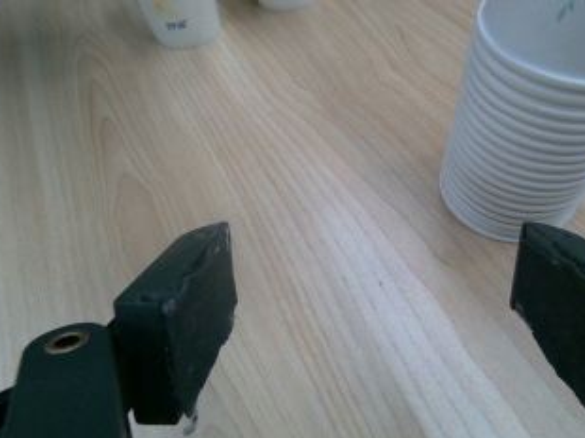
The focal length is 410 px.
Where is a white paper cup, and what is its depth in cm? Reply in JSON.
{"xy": [183, 23], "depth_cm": 30.8}
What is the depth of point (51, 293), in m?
0.204
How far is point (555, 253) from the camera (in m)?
0.083
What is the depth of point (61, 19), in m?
0.351
